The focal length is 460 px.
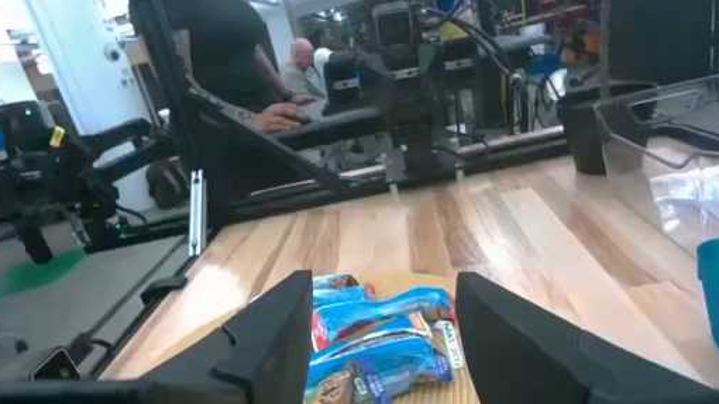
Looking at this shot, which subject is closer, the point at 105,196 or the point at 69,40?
the point at 105,196

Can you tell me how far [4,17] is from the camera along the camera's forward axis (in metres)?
3.393

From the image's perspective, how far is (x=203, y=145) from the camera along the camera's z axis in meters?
0.754

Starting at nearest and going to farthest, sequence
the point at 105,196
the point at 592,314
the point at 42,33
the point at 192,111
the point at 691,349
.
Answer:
the point at 691,349 → the point at 592,314 → the point at 192,111 → the point at 105,196 → the point at 42,33

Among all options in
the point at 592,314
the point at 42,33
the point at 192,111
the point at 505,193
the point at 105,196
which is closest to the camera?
the point at 592,314

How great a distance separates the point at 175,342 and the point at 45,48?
3.709m

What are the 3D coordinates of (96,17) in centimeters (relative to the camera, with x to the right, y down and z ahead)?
(-203.2, -142.6, 348.0)

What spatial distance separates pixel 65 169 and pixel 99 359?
0.469 meters

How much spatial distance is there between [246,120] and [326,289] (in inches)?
16.33

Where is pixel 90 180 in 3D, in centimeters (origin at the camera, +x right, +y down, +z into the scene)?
(-47.7, -3.8, 79.6)

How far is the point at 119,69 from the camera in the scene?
3.638m

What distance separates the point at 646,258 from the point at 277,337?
0.444 m

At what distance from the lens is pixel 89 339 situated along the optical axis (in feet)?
1.527

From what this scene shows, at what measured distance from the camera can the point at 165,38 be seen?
696 mm

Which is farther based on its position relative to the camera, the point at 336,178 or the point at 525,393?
the point at 336,178

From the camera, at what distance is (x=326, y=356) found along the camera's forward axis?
33.8 cm

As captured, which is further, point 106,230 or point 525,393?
point 106,230

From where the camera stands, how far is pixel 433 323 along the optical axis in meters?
0.392

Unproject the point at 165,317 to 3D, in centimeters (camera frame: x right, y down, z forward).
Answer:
(-22.8, 13.6, 52.7)

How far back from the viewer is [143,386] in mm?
35

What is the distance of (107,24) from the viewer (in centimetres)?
354.5

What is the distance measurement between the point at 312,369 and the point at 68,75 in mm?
3865

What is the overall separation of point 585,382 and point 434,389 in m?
0.289
